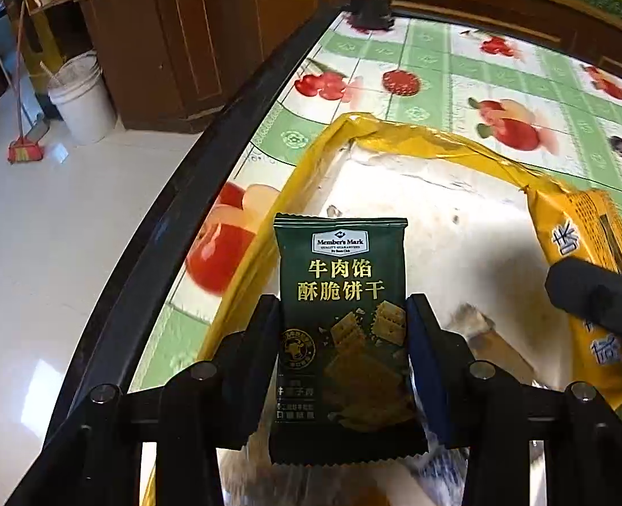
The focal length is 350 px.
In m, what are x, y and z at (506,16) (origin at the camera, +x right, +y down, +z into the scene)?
(0.627, -0.756, 0.818)

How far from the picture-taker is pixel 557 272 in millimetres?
98

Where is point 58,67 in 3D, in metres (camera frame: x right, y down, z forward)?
(-1.350, -0.892, 1.286)

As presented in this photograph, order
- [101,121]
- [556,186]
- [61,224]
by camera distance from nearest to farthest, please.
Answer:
[556,186] < [61,224] < [101,121]

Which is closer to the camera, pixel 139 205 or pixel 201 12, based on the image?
pixel 201 12

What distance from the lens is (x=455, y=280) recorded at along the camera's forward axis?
0.21 meters

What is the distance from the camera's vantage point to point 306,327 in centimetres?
11.9

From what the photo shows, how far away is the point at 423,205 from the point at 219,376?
19.5cm

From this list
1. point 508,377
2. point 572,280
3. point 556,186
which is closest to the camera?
point 508,377

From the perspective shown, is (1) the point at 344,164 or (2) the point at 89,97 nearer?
(1) the point at 344,164

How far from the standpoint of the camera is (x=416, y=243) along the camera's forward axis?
221mm

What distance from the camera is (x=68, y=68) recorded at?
4.178 feet

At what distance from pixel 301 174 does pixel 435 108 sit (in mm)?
189

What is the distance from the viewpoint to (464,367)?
3.18 inches

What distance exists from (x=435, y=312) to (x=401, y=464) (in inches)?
3.58

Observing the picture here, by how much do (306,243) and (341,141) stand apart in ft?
0.40

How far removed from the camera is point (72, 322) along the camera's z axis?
999mm

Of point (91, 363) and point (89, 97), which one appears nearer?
point (91, 363)

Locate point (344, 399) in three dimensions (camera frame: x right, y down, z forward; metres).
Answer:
(0.010, 0.048, 0.108)

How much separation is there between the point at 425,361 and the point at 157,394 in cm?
7.2

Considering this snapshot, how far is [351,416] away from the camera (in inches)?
4.16

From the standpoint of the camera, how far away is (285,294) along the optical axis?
0.410 feet

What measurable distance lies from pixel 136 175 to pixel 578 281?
1527mm
